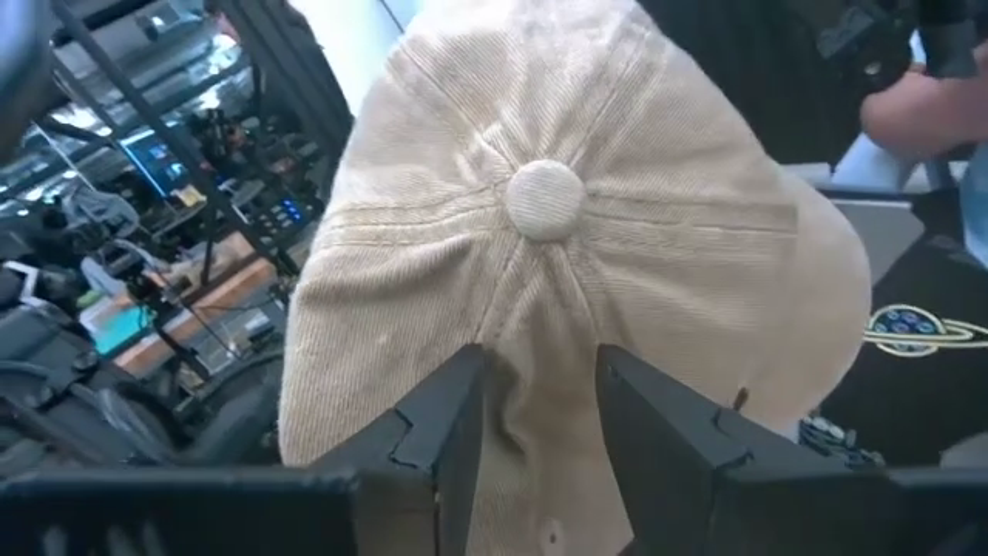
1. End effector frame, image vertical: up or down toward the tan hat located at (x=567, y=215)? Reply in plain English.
Shift up, then it points at the tan hat located at (x=567, y=215).
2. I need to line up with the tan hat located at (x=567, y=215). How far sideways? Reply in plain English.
I'd say 0.6 cm right.
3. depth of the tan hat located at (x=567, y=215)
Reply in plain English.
The camera is 11.7 cm from the tan hat located at (x=567, y=215).
